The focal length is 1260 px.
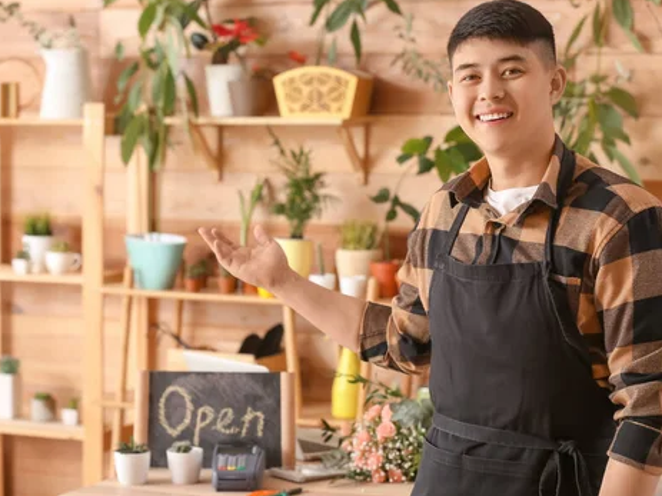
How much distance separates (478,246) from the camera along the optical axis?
1750 mm

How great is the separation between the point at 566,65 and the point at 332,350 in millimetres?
1153

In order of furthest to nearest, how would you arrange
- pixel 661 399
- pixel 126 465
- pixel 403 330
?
pixel 126 465, pixel 403 330, pixel 661 399

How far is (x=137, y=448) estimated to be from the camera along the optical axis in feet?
8.10

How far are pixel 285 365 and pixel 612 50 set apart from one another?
1.36 m

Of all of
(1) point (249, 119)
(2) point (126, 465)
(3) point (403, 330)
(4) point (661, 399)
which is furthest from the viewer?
(1) point (249, 119)

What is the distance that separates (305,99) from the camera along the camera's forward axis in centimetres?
371

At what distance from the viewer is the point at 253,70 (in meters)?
3.89

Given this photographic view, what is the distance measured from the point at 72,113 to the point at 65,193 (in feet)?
1.28

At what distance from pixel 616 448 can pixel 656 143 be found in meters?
2.24

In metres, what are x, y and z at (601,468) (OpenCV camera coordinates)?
(0.36, 0.29, 1.66)

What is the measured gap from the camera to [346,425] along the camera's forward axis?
314cm

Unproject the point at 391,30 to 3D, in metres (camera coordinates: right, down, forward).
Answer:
(0.18, -0.66, 3.82)

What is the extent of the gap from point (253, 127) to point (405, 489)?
1839 millimetres

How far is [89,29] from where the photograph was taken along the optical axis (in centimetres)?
418

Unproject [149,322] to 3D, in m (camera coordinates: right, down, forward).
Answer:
(-0.60, 0.25, 4.17)

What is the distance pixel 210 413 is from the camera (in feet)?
8.39

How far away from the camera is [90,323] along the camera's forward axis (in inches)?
156

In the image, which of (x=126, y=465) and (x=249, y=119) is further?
(x=249, y=119)

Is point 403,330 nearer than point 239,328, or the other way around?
point 403,330

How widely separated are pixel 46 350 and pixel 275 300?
1.03 meters

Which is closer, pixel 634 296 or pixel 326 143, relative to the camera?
pixel 634 296

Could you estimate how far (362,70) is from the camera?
12.7 ft
